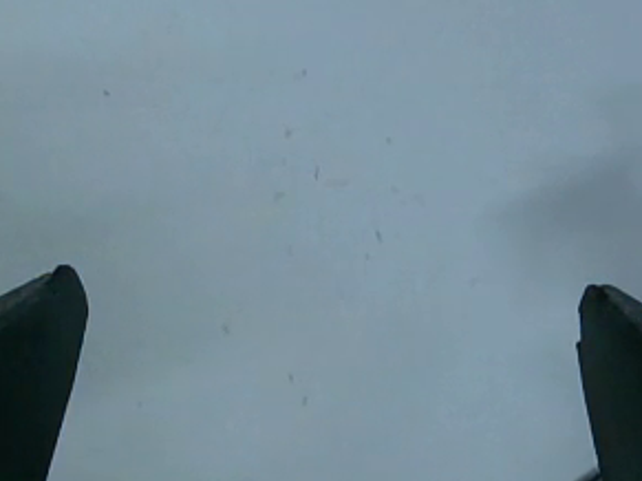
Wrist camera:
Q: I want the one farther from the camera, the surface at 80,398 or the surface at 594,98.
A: The more distant is the surface at 594,98.
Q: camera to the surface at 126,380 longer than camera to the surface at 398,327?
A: no
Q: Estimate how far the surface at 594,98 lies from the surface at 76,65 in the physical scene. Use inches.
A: Best guess: 16.4 inches.
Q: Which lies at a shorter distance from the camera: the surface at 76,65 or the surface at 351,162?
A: Pretty sure it's the surface at 76,65.
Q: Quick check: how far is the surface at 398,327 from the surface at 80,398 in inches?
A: It comes to 7.3 inches.
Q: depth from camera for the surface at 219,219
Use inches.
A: About 17.2 inches.
